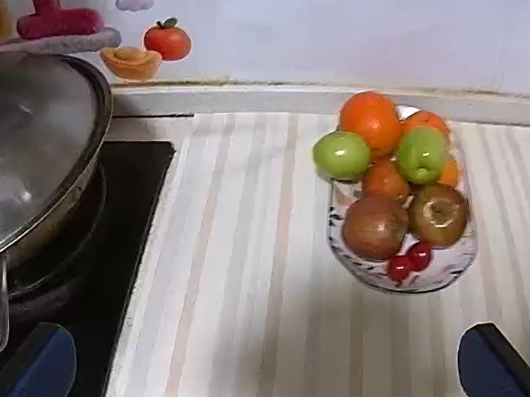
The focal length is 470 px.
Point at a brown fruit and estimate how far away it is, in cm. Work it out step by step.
Location: (373, 231)
Endpoints: (366, 258), (383, 196)
Apparent size = √((383 − 366)² + (258 − 196)²) = 64 px
Actual size ≈ 6.2 cm
Depth = focal length × actual size / apparent size = 470 × 6.2 / 64 = 45.5 cm
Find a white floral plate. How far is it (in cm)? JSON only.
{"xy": [450, 262], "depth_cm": 44.8}
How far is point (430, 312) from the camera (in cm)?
43.1
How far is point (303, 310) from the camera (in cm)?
44.3
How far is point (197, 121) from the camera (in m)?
0.631
